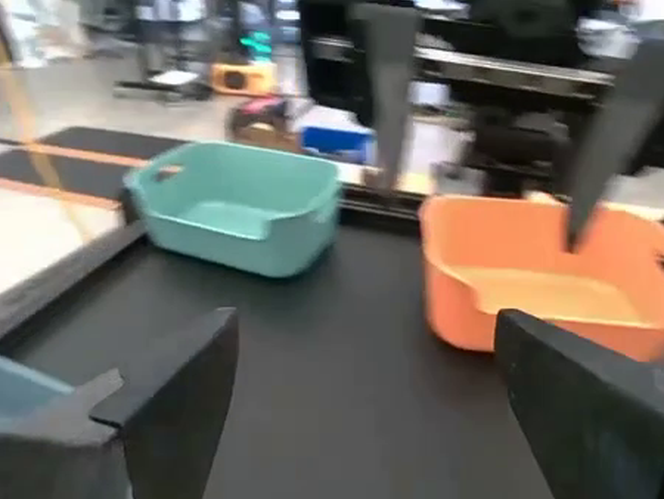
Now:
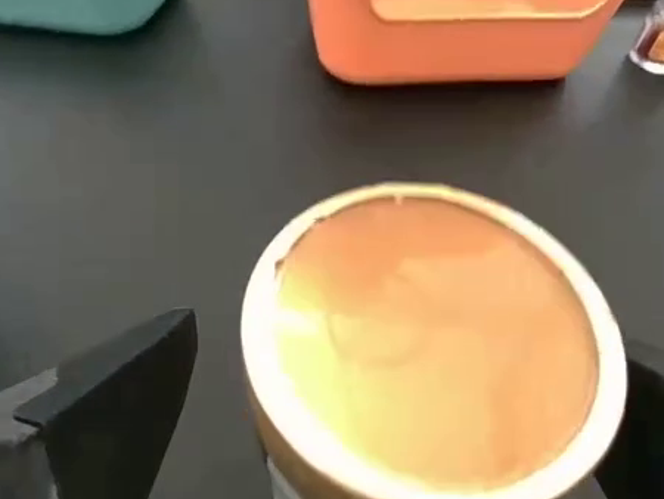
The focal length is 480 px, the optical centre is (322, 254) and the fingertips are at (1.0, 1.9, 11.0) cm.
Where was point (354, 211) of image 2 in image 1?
out of view
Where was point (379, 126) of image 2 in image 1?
[474, 388]
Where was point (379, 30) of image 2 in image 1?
[480, 316]
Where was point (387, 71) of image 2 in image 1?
[484, 343]
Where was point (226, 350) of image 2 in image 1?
out of view
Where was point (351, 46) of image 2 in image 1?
[457, 323]
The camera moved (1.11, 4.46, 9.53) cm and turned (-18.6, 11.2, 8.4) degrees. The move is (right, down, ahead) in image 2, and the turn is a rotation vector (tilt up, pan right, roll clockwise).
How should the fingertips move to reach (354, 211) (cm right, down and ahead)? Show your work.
In image 1: out of view, so can't triangulate
Depth ≈ 9.3 cm
Right of the camera = (x − centre x) × depth / focal length = (354 − 322) × 9.3 / 480 = 0.6 cm
Down from the camera = (y − centre y) × depth / focal length = (211 − 254) × 9.3 / 480 = -0.8 cm
From the fingertips = (right, down, depth) − fingertips = (0.6, -0.8, 9.3) − (1.0, 1.9, 11.0) = (-0.4, -2.7, -1.7) cm
Between the fingers? no
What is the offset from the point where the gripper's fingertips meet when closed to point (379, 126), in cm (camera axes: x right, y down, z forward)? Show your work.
In image 1: (474, 388)
Lens distortion: small
Corrected for the turn = (474, 388) rotated by (18.6, -11.2, -8.4) degrees = (378, 212)
Disparity in y = 212 − 126 = 86 px
Pixels from centre = 212 − 254 = -42 px
Depth = (focal length × move down − pixels from centre × move ahead) / disparity = (480 × 4.46 − (-42) × 9.53) / 86 = (2140.8 − (-400.26)) / 86 = 2541.06 / 86 = 29.5 cm
Right of the camera = (x − centre x) × depth / focal length = (379 − 322) × 29.5 / 480 = 3.5 cm
Down from the camera = (y − centre y) × depth / focal length = (126 − 254) × 29.5 / 480 = -7.9 cm
From the fingertips = (right, down, depth) − fingertips = (3.5, -7.9, 29.5) − (1.0, 1.9, 11.0) = (2.5, -9.8, 18.5) cm
Between the fingers? no
